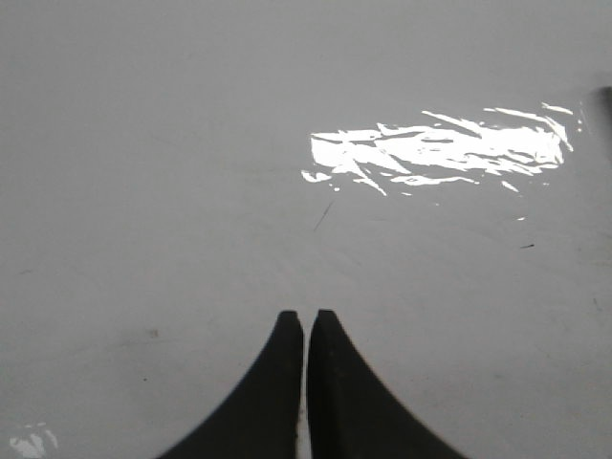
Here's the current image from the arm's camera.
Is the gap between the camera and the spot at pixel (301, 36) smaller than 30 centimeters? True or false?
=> true
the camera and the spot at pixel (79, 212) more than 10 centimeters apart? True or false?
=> true
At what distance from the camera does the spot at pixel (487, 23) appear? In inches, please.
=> 9.9 inches
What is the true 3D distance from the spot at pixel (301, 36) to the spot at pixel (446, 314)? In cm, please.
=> 15.5 centimeters
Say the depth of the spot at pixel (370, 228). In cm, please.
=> 20.9 centimeters
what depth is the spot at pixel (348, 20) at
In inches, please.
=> 9.9 inches
